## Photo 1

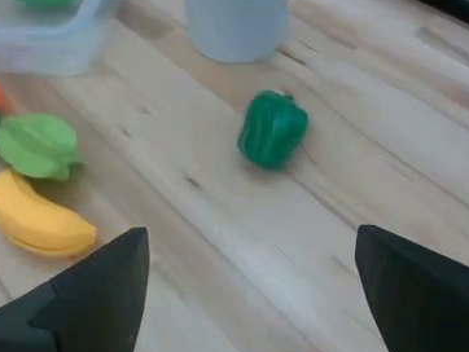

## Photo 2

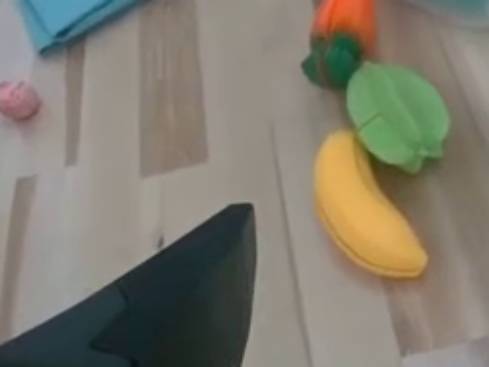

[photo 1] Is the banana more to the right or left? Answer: left
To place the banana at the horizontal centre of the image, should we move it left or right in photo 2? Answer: left
